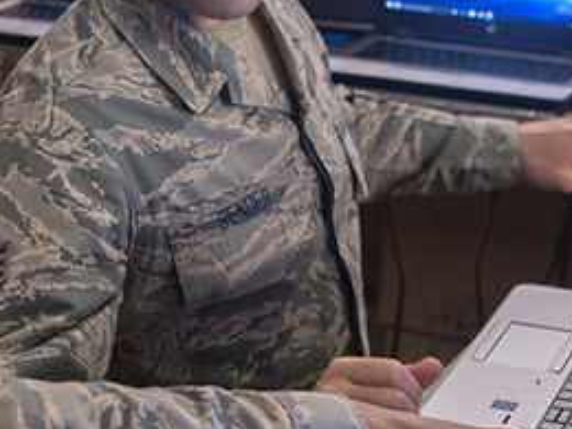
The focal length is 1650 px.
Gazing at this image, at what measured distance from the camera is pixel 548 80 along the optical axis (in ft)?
9.20

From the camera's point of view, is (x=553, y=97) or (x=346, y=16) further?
(x=346, y=16)

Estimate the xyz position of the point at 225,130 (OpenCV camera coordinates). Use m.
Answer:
(-0.06, -0.08, 1.67)

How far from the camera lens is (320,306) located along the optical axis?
1.77 m

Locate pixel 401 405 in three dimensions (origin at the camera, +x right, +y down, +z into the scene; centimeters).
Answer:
(9, 14, 127)

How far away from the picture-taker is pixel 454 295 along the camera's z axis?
3158 mm

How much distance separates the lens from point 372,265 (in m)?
3.20

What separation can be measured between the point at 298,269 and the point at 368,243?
146 centimetres

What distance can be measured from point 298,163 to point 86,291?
0.38m

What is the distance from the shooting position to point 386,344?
10.5 ft

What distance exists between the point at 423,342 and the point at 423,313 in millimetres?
56

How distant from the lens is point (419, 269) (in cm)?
314

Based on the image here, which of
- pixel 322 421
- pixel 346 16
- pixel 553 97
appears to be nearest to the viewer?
pixel 322 421

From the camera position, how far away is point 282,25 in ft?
6.07

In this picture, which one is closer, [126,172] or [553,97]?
[126,172]

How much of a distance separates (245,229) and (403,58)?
4.38 ft

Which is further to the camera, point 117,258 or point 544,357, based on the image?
point 544,357

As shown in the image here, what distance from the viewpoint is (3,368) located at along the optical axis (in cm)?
134

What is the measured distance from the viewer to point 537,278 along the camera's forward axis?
3.09m

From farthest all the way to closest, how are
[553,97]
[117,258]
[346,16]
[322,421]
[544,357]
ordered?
[346,16]
[553,97]
[544,357]
[117,258]
[322,421]

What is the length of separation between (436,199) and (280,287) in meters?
1.43

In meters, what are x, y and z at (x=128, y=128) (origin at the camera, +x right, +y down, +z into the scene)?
(-0.15, -0.08, 1.57)

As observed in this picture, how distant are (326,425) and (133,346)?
2.16 feet
